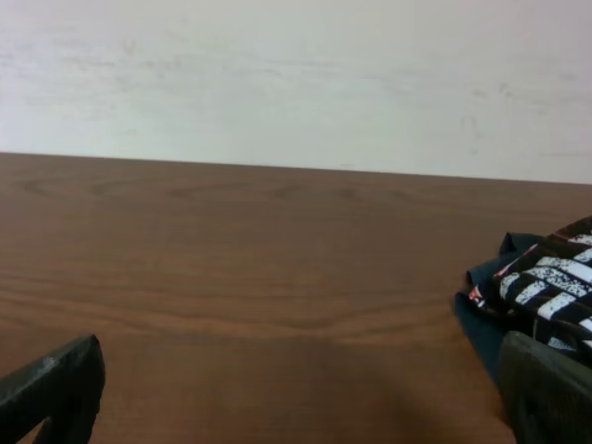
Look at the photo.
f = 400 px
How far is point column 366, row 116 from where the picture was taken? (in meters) 0.582 meters
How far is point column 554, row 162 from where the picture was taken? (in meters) 0.612 meters
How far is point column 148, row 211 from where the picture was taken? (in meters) 0.490 meters
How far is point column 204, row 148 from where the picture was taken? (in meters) 0.613 meters
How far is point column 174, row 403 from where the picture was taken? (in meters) 0.272 meters
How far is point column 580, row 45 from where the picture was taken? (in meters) 0.527 meters
